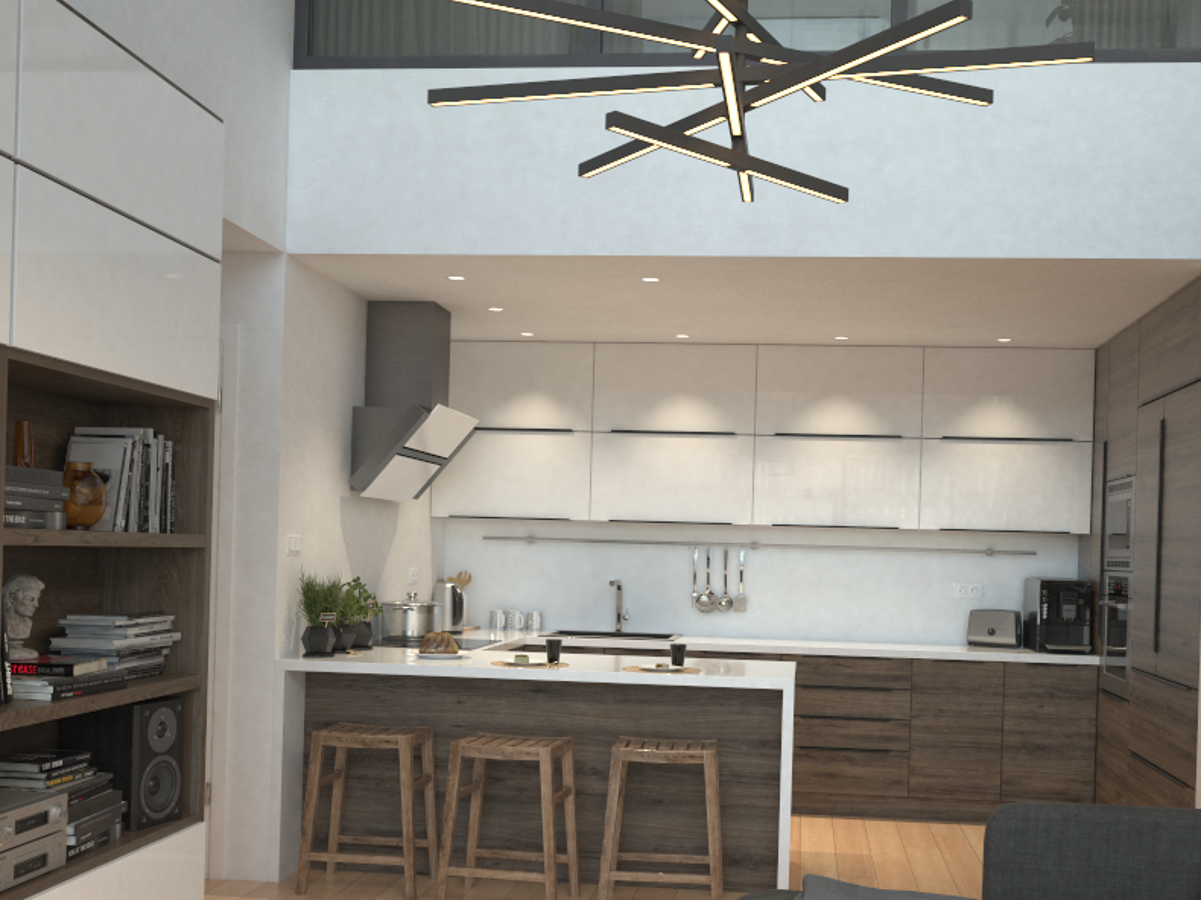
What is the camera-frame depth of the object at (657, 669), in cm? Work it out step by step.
Opposite edges: (622, 666), (701, 671)
Physical size across the line of sight ≈ 30.4 cm
Apparent size = √((701 - 622)² + (671 - 666)²) = 79 px
Focal length ≈ 1350 px
Distance from the camera = focal length · physical size / apparent size = 1350 · 30.4 / 79 = 519.5 cm
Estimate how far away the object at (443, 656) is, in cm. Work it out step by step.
Opposite edges: (404, 654), (473, 654)
Physical size across the line of sight ≈ 27.7 cm
Apparent size = 473 - 404 = 69 px
Distance from the camera = focal length · physical size / apparent size = 1350 · 27.7 / 69 = 542.0 cm
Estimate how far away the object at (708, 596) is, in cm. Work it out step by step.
Opposite edges: (708, 546), (708, 612)
Physical size across the line of sight ≈ 36.2 cm
Apparent size = 612 - 546 = 66 px
Distance from the camera = focal length · physical size / apparent size = 1350 · 36.2 / 66 = 740.5 cm
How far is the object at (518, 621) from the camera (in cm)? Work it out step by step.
Opposite edges: (489, 620), (541, 622)
Physical size across the line of sight ≈ 28.8 cm
Apparent size = √((541 - 489)² + (622 - 620)²) = 52 px
Distance from the camera = focal length · physical size / apparent size = 1350 · 28.8 / 52 = 747.7 cm
